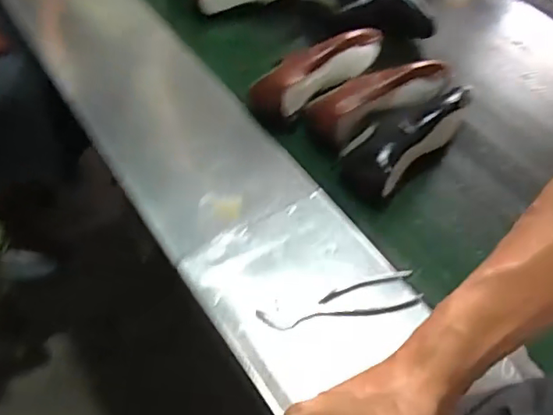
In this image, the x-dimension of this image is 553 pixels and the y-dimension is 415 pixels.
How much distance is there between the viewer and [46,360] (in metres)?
1.385

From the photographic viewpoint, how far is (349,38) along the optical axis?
37.52 inches

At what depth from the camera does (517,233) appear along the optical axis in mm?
394

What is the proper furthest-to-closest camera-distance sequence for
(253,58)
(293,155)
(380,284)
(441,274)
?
(253,58), (293,155), (441,274), (380,284)

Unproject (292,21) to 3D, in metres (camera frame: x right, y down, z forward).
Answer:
(0.031, -0.371, 1.104)

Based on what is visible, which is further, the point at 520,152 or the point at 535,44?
the point at 535,44

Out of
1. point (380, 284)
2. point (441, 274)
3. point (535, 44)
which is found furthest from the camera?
point (535, 44)

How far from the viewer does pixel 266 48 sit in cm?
106.8

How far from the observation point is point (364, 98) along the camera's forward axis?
862mm

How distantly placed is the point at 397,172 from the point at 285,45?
0.387 m

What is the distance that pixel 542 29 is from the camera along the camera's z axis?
124.7 cm

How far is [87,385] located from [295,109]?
0.863 metres

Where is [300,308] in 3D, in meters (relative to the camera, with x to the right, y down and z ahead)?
(0.030, 0.122, 0.696)

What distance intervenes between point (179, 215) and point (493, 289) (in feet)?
1.632

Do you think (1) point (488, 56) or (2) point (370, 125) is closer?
(2) point (370, 125)

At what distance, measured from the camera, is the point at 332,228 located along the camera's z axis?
759mm

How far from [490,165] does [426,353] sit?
60.4 cm

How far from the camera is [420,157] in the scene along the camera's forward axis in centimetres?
85.9

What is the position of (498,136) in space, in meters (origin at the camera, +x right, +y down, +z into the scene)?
(0.367, -0.117, 0.911)

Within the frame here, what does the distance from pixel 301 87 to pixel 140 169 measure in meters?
0.281

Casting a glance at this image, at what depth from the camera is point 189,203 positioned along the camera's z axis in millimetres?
784

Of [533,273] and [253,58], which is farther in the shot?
[253,58]

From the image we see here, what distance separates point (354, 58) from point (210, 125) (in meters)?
0.278
